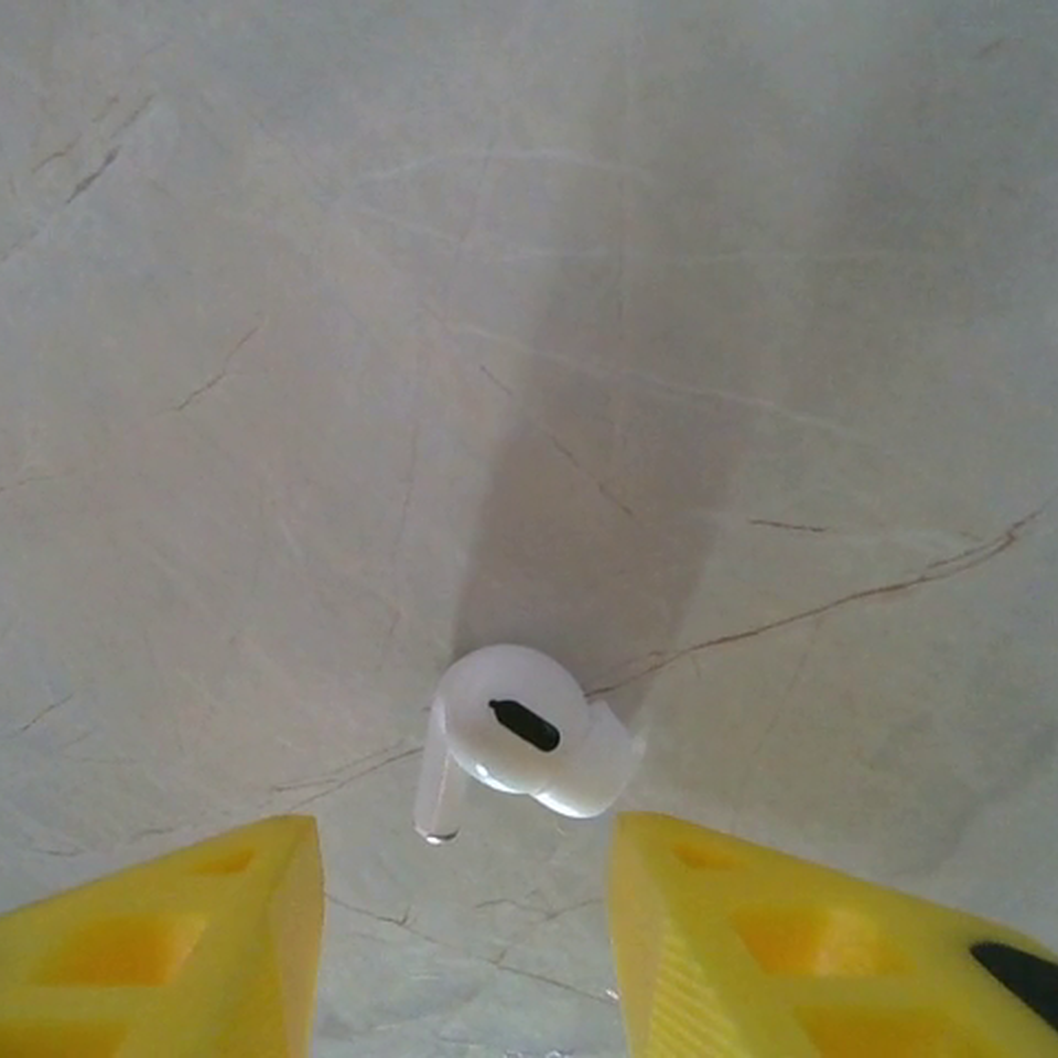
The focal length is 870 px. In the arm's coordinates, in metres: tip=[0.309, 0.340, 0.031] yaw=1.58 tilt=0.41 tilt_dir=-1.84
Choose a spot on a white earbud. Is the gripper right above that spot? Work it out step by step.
White earbud: at (514, 726)
Where the gripper would land: (516, 765)
Error right in the image ≈ 0.003 m
Error up in the image ≈ 0.013 m
Image right, in the arm's axes = (cos(yaw), sin(yaw)) = (cos(1.58), sin(1.58)) = (-0.009, 1.000)
Image up, in the arm's axes = (-sin(yaw), cos(yaw)) = (-1.000, -0.009)
Move = error right × image right + error up × image up = 0.003 × (-0.009, 1.000) + 0.013 × (-1.000, -0.009) = (-0.013, 0.003) m
Target = tip + move = (0.309, 0.340) + (-0.013, 0.003) = (0.296, 0.343) m
Distance to move = √((-0.013)² + 0.003²) = 0.013 m
Lined up (within 0.02 m)? 0.013 < 0.02, so yes
